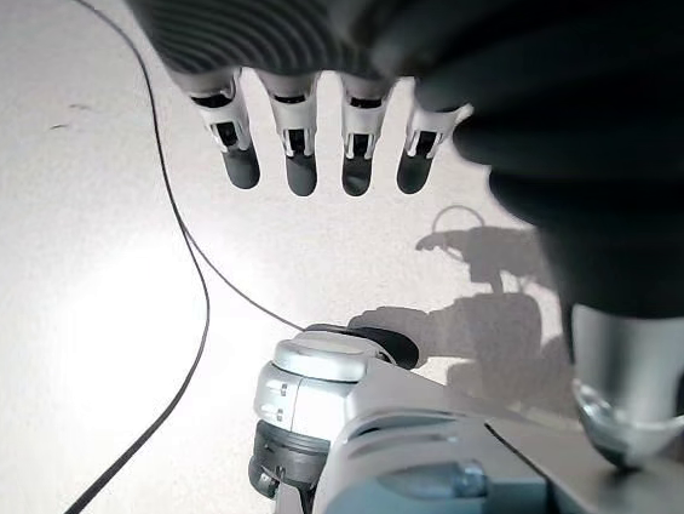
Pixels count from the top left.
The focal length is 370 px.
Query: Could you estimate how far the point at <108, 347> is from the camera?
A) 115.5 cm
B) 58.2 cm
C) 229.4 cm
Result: B) 58.2 cm
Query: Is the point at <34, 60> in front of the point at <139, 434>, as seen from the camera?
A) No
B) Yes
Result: A) No
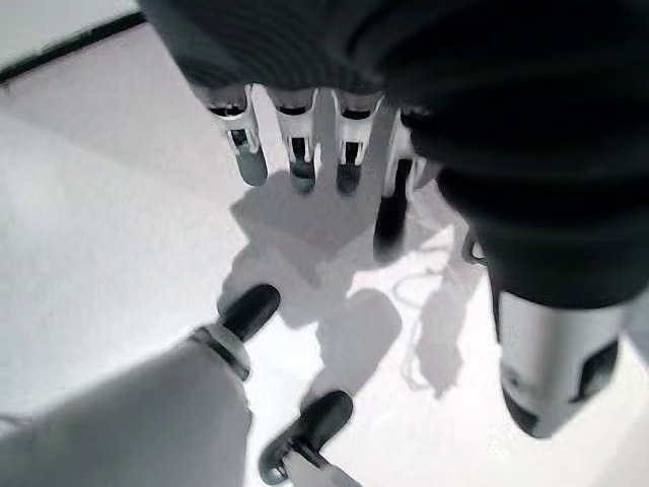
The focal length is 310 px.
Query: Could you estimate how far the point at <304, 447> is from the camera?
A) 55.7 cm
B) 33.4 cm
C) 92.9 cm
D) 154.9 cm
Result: A) 55.7 cm
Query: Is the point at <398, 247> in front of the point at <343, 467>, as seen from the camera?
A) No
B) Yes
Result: A) No
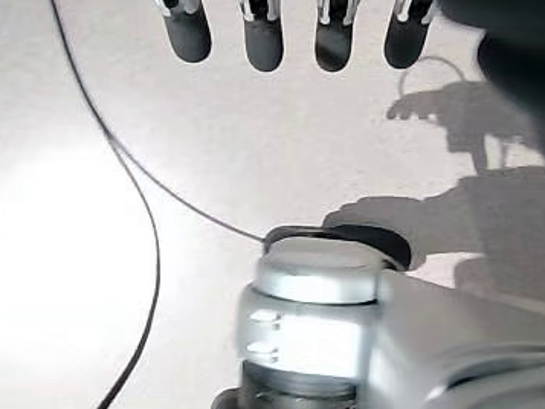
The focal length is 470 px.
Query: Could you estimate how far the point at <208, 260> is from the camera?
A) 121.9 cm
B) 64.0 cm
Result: B) 64.0 cm
